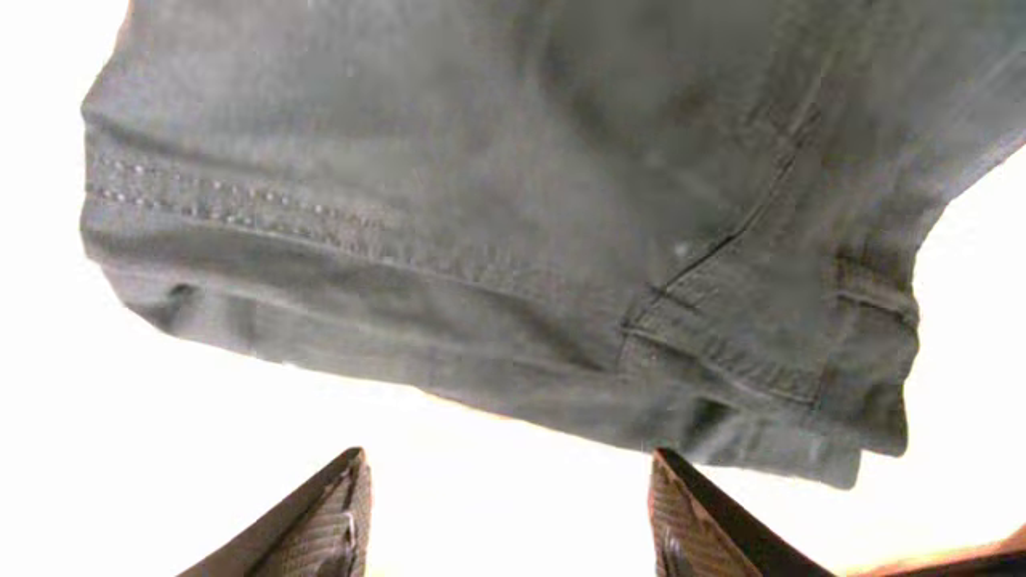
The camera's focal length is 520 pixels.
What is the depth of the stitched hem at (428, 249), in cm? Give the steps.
Actual size ≈ 17.1 cm
Edges: (87, 167), (627, 298)
Size in pixels = √((627 − 87)² + (298 − 167)²) = 556 px
Depth = focal length × actual size / size in pixels = 520 × 17.1 / 556 = 16.0 cm
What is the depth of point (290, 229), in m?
0.156
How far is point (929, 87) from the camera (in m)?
0.184
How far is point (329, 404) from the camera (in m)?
0.190
